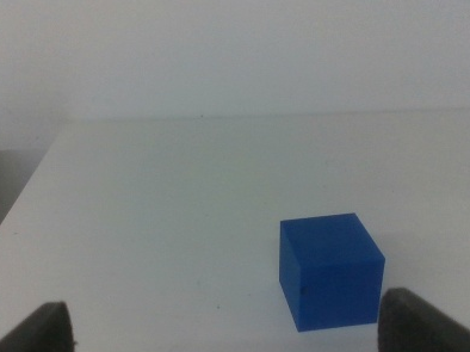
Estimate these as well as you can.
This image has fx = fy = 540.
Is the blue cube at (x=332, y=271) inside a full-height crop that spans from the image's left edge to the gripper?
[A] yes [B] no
B
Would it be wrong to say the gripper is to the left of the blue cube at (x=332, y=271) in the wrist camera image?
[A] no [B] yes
A
